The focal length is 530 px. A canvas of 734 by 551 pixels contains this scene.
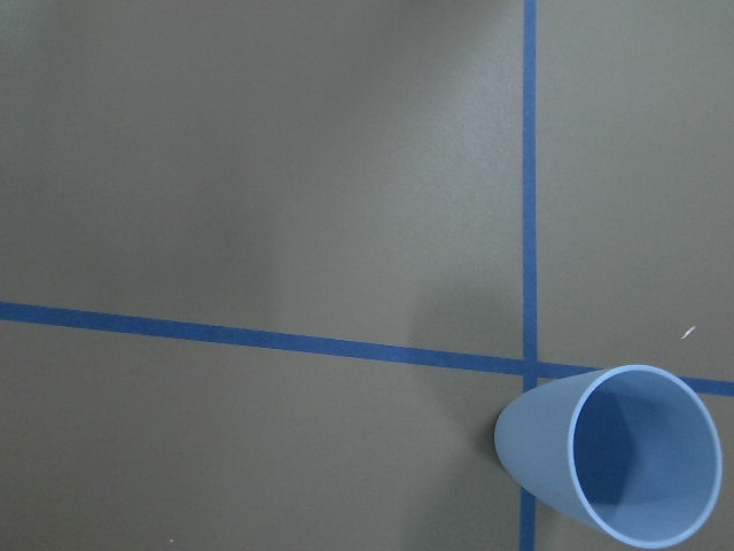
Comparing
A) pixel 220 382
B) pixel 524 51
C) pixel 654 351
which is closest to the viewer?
pixel 220 382

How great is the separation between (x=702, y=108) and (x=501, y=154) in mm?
178

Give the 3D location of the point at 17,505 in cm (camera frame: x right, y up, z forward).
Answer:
(-18.6, -12.1, 28.2)

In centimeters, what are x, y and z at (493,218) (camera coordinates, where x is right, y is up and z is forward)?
(8.7, 4.1, 36.7)

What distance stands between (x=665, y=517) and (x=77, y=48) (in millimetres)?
431

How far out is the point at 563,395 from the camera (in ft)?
0.871

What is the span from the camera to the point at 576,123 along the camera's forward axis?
0.395 m

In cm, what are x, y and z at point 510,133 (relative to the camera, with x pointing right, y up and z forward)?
(10.3, 10.4, 38.4)

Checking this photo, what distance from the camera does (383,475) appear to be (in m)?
0.318

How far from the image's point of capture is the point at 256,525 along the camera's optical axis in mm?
300

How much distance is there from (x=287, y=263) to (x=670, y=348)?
0.269m

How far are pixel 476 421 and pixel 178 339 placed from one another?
0.189 m

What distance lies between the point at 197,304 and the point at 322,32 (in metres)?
0.208

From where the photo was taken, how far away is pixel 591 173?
388 millimetres

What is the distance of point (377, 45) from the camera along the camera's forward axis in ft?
1.248

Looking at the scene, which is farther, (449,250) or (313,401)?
(449,250)

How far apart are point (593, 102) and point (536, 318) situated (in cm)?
17.5

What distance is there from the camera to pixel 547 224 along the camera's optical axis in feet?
1.226

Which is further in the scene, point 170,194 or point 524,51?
point 524,51

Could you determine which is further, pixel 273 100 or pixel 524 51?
pixel 524 51

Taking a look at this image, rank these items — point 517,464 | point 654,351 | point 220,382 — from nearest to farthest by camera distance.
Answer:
point 517,464 < point 220,382 < point 654,351

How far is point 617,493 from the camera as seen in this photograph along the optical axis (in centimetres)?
29.3

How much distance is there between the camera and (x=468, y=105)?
0.383 metres
